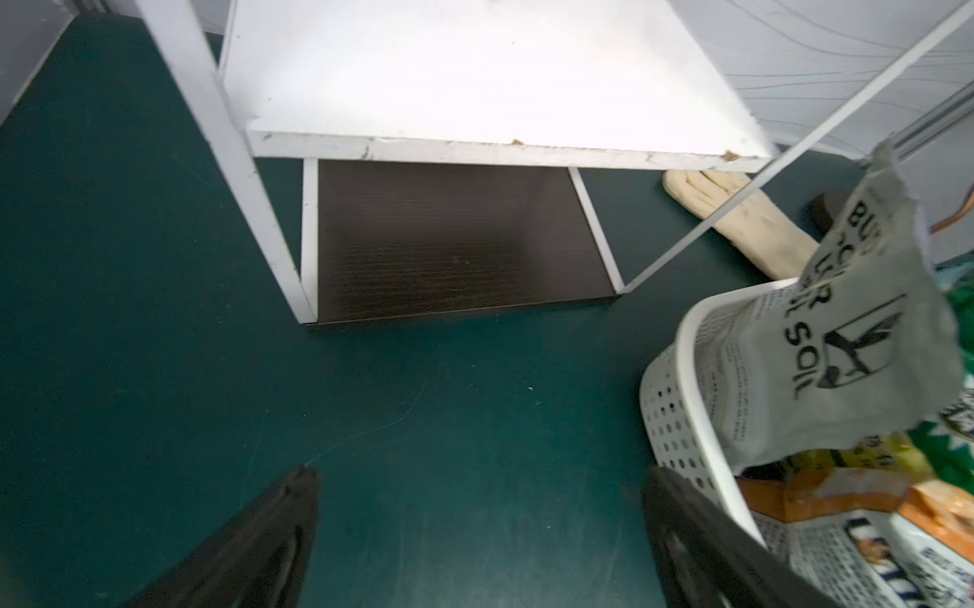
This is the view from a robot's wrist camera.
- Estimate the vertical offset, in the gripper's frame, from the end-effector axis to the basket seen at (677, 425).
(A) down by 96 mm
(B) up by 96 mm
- A
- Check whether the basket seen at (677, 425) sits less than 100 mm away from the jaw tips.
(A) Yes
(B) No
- B
